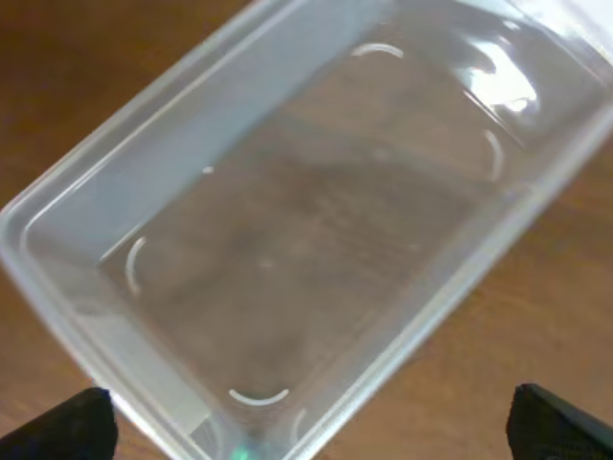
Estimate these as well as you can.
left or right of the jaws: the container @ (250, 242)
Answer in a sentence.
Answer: To reach the container @ (250, 242), the hand has to go left.
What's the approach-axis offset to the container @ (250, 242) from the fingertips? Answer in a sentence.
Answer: Ignoring sideways offset, the container @ (250, 242) is ahead of the fingertips along the approach axis by 8.7 inches.
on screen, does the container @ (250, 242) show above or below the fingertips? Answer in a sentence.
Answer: The container @ (250, 242) appears above the fingertips in the photo.
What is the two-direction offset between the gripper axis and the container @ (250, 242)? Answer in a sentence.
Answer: To center the container @ (250, 242) on the tool axis, the gripper moves 1.8 inches left and 2.5 inches down.
